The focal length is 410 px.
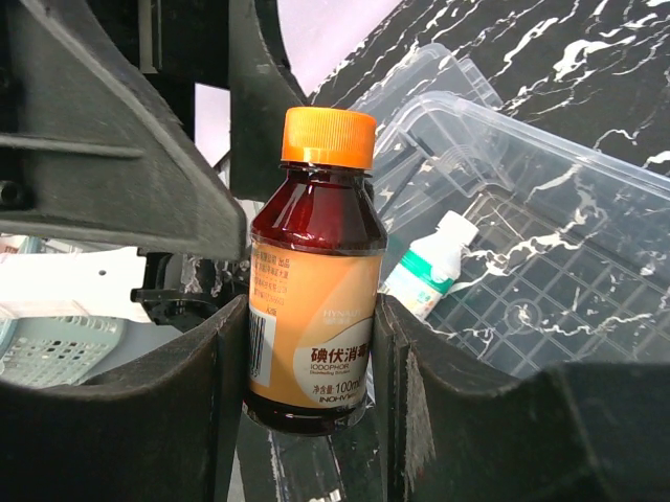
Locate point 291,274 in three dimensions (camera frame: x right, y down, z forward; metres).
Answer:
(-0.012, 0.005, 0.114)

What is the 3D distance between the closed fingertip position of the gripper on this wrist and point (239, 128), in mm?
91

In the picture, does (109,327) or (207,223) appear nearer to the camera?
(207,223)

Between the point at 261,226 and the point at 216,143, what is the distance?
58.2 centimetres

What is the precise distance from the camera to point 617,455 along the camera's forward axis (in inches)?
1.18

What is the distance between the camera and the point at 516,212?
330mm

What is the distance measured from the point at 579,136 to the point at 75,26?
337 mm

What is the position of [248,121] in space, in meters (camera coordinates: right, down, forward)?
(-0.039, -0.060, 0.184)

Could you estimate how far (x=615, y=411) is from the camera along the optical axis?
3.1 cm

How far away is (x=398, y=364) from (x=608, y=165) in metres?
0.153

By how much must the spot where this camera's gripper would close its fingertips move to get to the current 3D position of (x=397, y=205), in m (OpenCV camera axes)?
(0.069, -0.066, 0.258)

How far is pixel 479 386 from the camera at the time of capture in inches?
2.48

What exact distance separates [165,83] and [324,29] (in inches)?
18.23

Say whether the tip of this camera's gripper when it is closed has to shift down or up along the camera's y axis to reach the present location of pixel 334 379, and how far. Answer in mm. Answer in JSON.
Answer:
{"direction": "down", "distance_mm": 20}

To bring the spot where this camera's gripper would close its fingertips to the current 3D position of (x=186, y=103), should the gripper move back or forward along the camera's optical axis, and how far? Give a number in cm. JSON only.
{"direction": "forward", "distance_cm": 2.9}

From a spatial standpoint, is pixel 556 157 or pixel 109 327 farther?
pixel 109 327

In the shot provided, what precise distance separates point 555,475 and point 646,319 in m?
0.277

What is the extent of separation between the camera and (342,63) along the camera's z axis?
56.0 centimetres

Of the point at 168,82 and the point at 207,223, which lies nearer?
the point at 207,223

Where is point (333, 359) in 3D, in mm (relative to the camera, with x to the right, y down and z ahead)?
(-1, 30, 119)

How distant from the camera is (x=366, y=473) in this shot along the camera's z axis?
33.9cm

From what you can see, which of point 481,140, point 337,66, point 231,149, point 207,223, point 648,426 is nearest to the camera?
point 648,426

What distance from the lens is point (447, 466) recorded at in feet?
0.207

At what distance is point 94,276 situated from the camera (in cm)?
37.2

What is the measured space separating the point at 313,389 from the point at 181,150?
0.244ft

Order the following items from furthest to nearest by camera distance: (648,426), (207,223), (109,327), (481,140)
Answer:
(109,327) → (481,140) → (207,223) → (648,426)

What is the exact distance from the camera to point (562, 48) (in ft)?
1.155
